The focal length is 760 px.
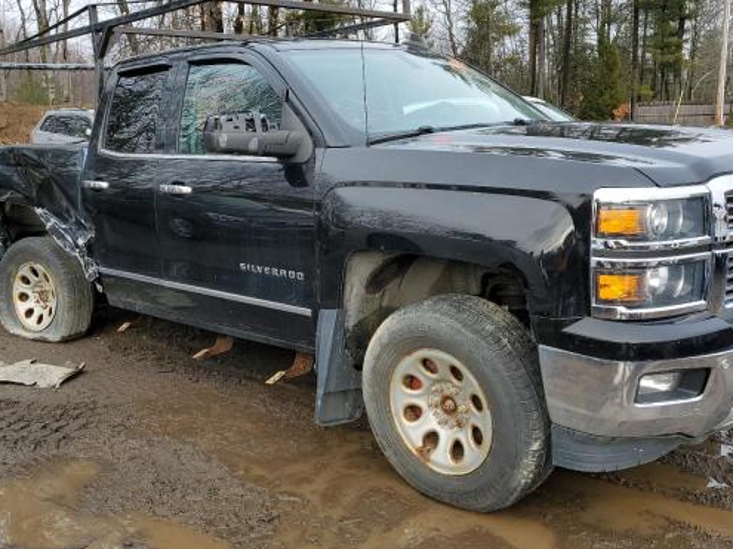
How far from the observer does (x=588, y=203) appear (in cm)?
260

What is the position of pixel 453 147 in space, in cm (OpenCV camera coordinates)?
(36, -53, 315)

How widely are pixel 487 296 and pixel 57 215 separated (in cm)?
331

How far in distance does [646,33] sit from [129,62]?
144 ft

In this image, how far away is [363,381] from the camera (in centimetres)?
344

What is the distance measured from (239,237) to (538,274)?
1.76 m

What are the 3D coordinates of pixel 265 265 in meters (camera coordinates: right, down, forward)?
(-0.50, -0.05, 3.84)

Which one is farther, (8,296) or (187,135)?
(8,296)

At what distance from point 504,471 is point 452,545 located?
0.35 m

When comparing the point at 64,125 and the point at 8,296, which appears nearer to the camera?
the point at 8,296

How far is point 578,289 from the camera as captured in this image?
266cm

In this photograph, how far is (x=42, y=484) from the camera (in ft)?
11.9

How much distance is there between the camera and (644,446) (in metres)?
2.87

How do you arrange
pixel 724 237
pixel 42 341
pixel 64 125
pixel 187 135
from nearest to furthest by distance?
pixel 724 237 < pixel 187 135 < pixel 42 341 < pixel 64 125

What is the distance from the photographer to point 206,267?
4.19m

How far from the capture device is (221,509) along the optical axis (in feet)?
10.9

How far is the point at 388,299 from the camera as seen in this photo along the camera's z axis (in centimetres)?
365

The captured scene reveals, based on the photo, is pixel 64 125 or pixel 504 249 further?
pixel 64 125

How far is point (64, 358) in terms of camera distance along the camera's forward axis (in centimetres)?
542

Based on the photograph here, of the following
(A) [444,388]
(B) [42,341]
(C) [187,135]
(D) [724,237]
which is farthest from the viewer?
(B) [42,341]

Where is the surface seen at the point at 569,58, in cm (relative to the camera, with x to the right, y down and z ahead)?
(1072, -1143, 3982)

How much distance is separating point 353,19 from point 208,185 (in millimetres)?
16137

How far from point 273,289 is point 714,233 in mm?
2086
